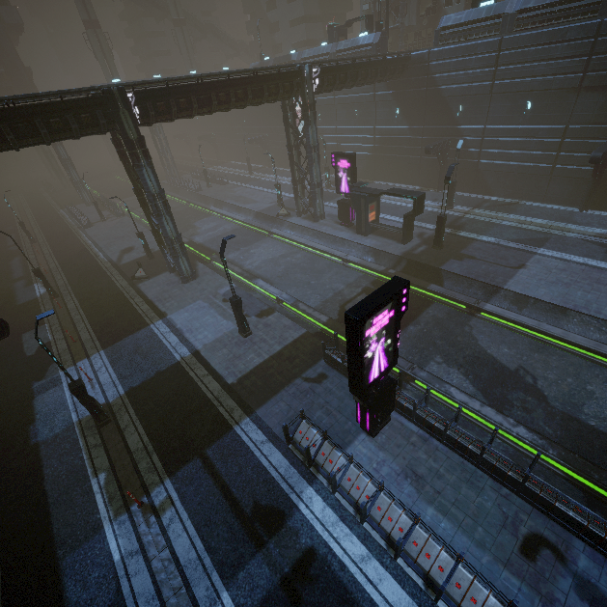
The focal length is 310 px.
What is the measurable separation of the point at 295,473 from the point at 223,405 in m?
4.53

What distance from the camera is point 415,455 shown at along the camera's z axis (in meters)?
10.9

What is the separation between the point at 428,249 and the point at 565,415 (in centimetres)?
1340

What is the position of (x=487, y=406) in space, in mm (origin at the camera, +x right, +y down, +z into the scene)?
(7452, 4167, 12410)

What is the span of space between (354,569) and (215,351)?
1121 centimetres

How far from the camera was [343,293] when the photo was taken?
21.4 metres

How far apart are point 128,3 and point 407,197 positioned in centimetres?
8016

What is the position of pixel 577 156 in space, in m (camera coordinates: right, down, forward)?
(21.08, -11.28, 23.67)

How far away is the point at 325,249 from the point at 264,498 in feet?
62.7

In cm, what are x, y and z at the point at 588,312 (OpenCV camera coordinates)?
(1435, 43, 1547)

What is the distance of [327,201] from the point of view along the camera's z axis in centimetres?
3441

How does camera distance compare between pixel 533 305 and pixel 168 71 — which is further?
pixel 168 71

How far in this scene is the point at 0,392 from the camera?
16.2 meters

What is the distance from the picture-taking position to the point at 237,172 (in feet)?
172

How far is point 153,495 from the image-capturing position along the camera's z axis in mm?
10936

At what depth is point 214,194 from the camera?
42698mm

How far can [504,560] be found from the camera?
8.33m

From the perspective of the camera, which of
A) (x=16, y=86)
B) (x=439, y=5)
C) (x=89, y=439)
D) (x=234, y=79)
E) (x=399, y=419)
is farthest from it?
(x=16, y=86)

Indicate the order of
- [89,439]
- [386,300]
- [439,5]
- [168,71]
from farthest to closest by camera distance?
[168,71]
[439,5]
[89,439]
[386,300]

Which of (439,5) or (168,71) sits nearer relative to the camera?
(439,5)

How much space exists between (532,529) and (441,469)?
8.60 ft

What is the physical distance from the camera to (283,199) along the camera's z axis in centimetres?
3701

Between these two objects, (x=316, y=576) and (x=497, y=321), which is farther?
(x=497, y=321)
